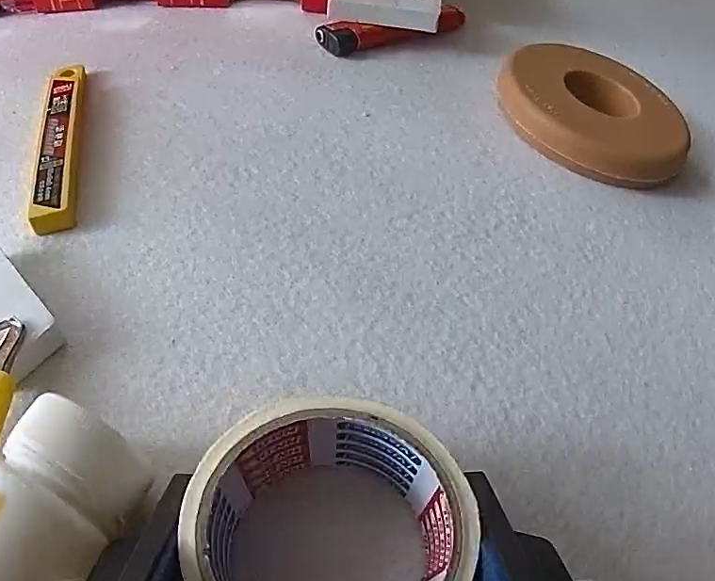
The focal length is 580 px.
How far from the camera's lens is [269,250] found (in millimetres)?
169

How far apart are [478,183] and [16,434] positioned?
0.521ft

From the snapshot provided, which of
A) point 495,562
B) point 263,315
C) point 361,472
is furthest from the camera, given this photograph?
point 263,315

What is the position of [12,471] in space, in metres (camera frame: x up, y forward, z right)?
(-0.034, 0.094, -0.067)

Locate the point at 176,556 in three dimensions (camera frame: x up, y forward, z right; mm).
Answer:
(-47, 91, -32)

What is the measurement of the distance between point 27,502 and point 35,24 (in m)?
0.283

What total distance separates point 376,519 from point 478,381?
0.045 metres

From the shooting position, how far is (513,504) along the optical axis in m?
0.127

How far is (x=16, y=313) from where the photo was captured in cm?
13.6

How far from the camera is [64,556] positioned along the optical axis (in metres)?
0.091

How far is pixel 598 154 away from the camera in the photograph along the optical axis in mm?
193

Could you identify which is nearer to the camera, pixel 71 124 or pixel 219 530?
pixel 219 530

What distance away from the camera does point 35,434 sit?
9.8 cm

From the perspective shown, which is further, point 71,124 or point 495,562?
point 71,124

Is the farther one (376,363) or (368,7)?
(368,7)

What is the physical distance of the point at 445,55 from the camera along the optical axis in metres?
0.249

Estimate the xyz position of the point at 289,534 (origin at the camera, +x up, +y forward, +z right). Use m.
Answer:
(-0.053, 0.119, -0.015)

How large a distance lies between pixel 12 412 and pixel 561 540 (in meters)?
0.141

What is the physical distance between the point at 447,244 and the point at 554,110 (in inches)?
2.94

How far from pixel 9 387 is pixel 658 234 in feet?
0.680

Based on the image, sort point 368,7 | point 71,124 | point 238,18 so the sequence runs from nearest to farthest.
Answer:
1. point 71,124
2. point 368,7
3. point 238,18

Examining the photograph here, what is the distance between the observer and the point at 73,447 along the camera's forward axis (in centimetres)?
10.0

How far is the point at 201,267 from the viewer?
163 millimetres
